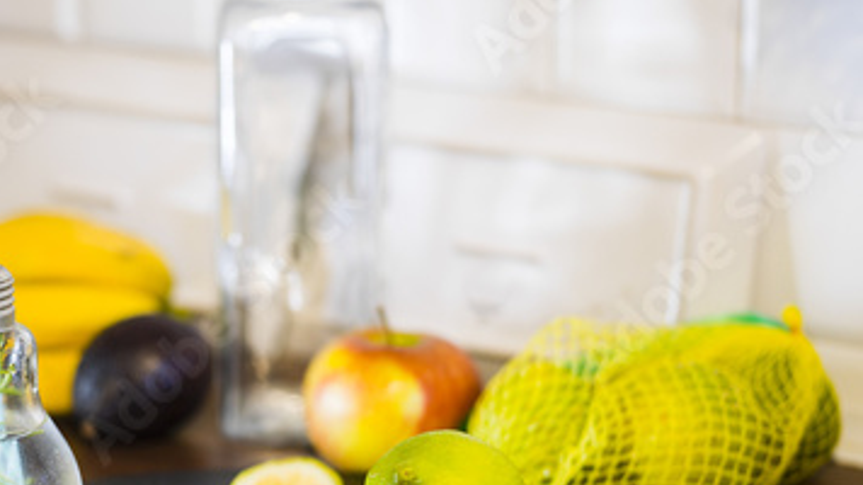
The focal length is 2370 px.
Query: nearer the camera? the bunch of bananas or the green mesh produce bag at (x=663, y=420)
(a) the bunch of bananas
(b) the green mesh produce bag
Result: b
